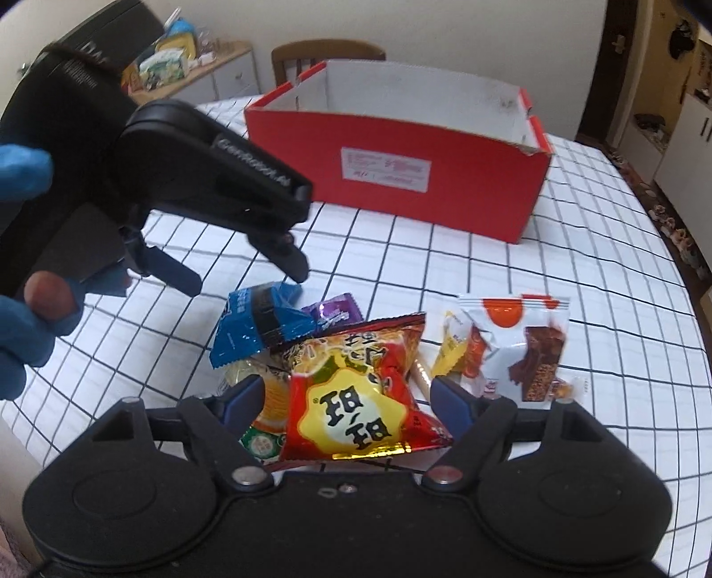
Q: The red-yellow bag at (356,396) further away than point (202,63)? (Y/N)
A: N.
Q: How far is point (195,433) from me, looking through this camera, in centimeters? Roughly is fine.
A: Close to 7 cm.
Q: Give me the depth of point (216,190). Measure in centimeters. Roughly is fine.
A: Approximately 12 cm.
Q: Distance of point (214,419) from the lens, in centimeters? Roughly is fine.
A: 8 cm.
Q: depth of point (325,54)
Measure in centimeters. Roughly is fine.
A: Approximately 90 cm.
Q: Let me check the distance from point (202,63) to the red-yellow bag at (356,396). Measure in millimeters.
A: Around 1162 mm.
